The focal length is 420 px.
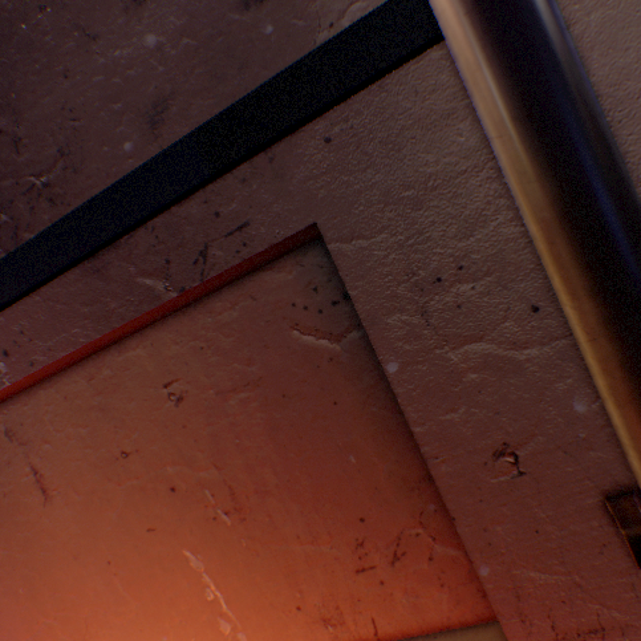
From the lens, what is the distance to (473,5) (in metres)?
0.76

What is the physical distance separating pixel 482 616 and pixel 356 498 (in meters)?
0.67

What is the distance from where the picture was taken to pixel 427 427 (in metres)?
1.29

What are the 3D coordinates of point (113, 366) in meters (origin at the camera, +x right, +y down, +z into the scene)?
(-0.92, 0.21, 2.02)

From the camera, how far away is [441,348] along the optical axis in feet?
4.05

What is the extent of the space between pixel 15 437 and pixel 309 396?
5.30ft

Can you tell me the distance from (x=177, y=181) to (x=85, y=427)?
1354 mm

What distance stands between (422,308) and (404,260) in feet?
0.50

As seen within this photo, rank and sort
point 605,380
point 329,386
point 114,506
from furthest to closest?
point 114,506 > point 329,386 > point 605,380

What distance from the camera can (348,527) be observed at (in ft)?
5.78

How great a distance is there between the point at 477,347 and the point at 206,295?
1.08m

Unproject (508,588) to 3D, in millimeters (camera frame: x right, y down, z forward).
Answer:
(596, 842, 1284)

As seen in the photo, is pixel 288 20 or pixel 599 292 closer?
pixel 599 292

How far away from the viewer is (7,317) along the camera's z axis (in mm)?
1777

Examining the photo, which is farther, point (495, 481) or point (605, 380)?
point (495, 481)

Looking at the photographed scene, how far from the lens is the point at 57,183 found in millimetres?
1590

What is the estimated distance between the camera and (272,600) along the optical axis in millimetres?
1949

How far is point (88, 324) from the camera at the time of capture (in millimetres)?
1653

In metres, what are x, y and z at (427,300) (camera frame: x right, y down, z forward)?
(0.32, -0.06, 1.22)

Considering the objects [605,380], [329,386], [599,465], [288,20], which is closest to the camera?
[605,380]

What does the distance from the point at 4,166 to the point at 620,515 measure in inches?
89.7

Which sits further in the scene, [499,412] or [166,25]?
[166,25]

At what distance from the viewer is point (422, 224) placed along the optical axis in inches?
47.0
